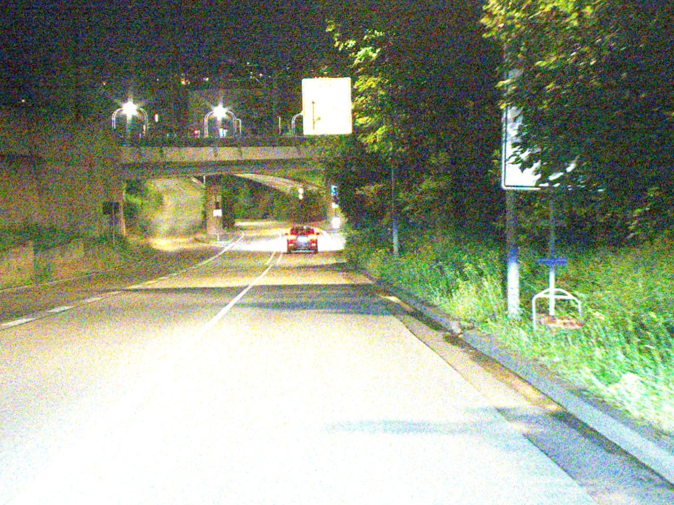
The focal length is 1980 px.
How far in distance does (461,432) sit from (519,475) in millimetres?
2838

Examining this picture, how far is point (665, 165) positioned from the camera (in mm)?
17272

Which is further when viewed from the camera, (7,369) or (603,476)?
(7,369)

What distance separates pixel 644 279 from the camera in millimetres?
27745

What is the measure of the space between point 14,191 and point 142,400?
60.7m

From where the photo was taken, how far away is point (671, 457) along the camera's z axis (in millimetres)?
12172

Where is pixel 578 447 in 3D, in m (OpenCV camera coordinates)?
(1.73, 1.39, 14.13)

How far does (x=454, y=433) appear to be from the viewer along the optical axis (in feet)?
50.0

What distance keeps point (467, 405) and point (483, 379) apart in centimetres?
283

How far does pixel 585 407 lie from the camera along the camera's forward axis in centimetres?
1626

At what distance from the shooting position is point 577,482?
480 inches

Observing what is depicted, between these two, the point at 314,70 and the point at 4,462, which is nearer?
the point at 4,462

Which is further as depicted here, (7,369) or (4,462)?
(7,369)

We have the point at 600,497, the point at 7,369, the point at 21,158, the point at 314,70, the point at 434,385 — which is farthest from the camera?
the point at 21,158

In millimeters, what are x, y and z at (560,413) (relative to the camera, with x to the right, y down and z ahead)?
(1904, 1362, 16818)

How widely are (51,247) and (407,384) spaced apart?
169 feet

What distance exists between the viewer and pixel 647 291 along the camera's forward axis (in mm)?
25371

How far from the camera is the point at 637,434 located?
13.7 metres

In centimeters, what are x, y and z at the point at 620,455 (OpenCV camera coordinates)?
(197, 141, 1378)

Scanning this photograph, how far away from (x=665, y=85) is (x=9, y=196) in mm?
60760

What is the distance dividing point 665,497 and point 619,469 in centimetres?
127

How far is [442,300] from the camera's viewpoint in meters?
38.8

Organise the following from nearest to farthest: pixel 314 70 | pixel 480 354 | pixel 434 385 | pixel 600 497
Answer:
pixel 600 497
pixel 434 385
pixel 480 354
pixel 314 70
